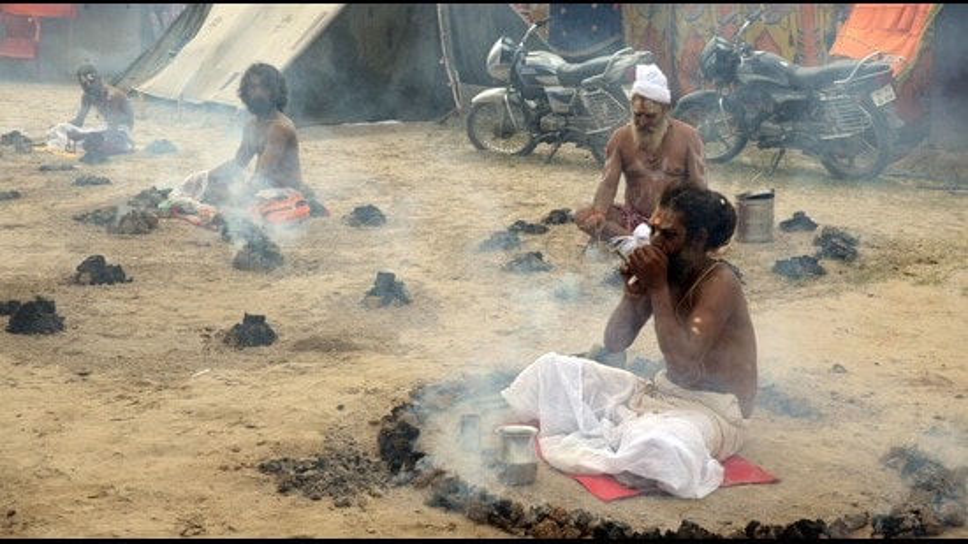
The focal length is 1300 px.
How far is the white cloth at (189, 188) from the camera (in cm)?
1013.3
